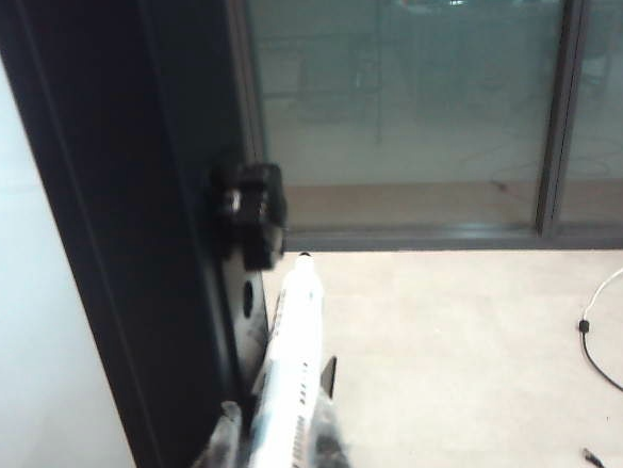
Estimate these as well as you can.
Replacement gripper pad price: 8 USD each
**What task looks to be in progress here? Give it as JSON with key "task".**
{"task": "holding a white marker-like object near a dark upright frame"}

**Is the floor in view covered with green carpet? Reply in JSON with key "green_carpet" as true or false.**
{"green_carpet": false}

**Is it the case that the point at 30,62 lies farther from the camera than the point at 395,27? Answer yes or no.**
no

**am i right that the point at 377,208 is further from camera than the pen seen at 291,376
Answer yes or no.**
yes

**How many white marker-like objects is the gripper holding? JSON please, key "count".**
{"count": 1}

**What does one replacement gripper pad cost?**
A replacement gripper pad costs 8 USD.

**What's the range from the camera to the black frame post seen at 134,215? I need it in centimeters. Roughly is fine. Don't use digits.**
eight centimetres

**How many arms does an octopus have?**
An octopus has eight arms.

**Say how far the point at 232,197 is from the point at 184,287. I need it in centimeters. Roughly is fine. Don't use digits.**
two centimetres

